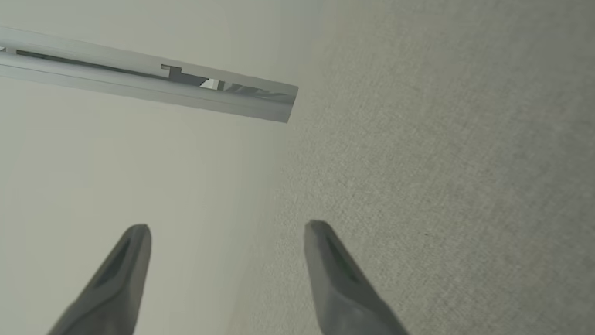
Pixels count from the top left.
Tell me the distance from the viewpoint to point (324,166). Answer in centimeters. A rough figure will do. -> 30
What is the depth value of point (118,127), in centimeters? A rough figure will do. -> 64
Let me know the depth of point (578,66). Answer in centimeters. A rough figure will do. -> 14
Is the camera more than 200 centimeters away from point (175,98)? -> no
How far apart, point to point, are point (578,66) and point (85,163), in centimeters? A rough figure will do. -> 71
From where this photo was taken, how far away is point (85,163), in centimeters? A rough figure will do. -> 66
